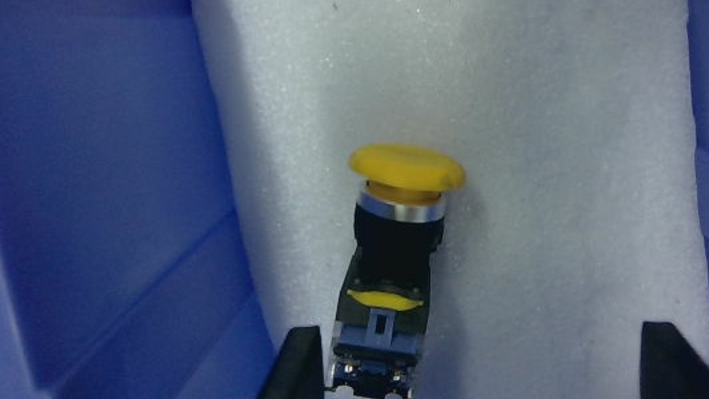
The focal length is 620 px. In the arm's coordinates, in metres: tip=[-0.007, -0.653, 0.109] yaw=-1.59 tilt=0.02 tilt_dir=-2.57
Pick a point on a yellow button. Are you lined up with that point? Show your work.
Yellow button: pixel (392, 264)
Spot straight below the gripper: (463, 258)
Gap right in the image ~ -0.024 m
Gap up in the image ~ 0.009 m
Image right, in the arm's axes = (cos(yaw), sin(yaw)) = (cos(-1.59), sin(-1.59)) = (-0.019, -1.000)
Image up, in the arm's axes = (-sin(yaw), cos(yaw)) = (1.000, -0.019)
Move = gap right * image right + gap up * image up = -0.024 * (-0.019, -1.000) + 0.009 * (1.000, -0.019) = (0.009, 0.024) m
Goal = tip + move = (-0.007, -0.653) + (0.009, 0.024) = (0.002, -0.629) m
Length of the move = sqrt(0.009**2 + 0.024**2) = 0.026 m
Lined up (within 0.02 m)? 0.026 >= 0.02, so no
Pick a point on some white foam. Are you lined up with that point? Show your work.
White foam: pixel (535, 6)
Spot straight below the gripper: (463, 258)
Gap right in the image ~ 0.026 m
Gap up in the image ~ 0.091 m
Image right, in the arm's axes = (cos(yaw), sin(yaw)) = (cos(-1.59), sin(-1.59)) = (-0.019, -1.000)
Image up, in the arm's axes = (-sin(yaw), cos(yaw)) = (1.000, -0.019)
Move = gap right * image right + gap up * image up = 0.026 * (-0.019, -1.000) + 0.091 * (1.000, -0.019) = (0.091, -0.028) m
Goal = tip + move = (-0.007, -0.653) + (0.091, -0.028) = (0.084, -0.681) m
Length of the move = sqrt(0.091**2 + (-0.028)**2) = 0.095 m
Lined up (within 0.02 m)? 0.095 >= 0.02, so no
